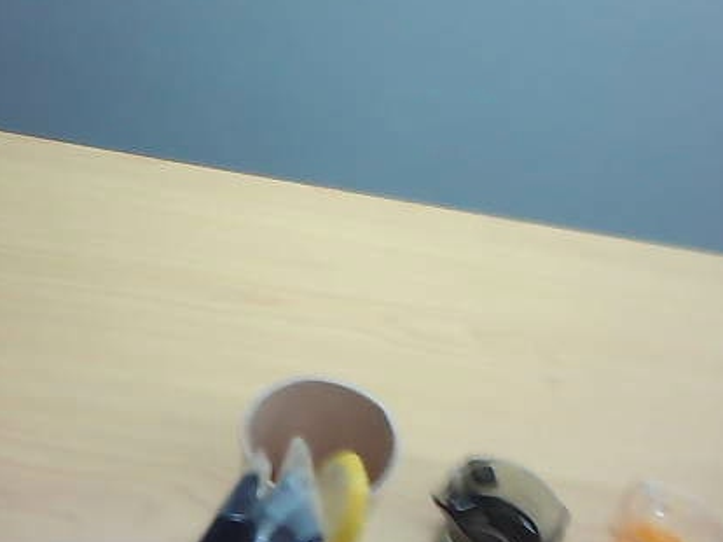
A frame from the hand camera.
(1) Find the paper cup and give the pixel.
Solution: (x=320, y=429)
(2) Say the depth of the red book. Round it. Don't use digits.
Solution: Not in the image
